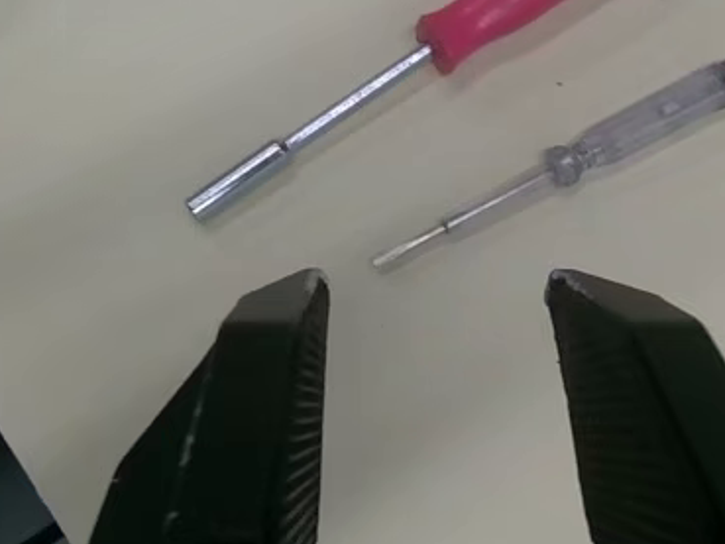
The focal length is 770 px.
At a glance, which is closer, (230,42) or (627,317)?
(627,317)

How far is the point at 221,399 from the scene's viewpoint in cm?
6.9

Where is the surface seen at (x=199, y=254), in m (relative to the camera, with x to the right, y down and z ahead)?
(-0.050, -0.005, 0.236)

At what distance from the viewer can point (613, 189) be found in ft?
0.800

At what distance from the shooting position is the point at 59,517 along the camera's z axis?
229mm

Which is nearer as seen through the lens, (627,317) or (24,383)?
(627,317)

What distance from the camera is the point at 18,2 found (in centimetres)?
23.6

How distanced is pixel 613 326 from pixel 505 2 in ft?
0.565

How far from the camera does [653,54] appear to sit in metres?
0.247

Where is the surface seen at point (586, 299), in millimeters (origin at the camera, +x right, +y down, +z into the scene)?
(25, 3, 87)

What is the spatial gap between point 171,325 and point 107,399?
29mm

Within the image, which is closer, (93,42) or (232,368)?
(232,368)

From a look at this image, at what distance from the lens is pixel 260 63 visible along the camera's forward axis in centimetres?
24.0

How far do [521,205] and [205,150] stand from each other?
0.101 m

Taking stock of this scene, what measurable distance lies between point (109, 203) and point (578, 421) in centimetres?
18.1

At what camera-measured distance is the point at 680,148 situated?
24.7cm

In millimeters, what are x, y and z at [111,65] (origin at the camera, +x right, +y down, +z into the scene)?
(-79, -64, 237)

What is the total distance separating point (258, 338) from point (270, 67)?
180 millimetres

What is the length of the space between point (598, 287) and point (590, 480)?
0.022 m

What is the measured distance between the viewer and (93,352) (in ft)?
0.762

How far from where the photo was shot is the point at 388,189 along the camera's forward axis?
0.240m
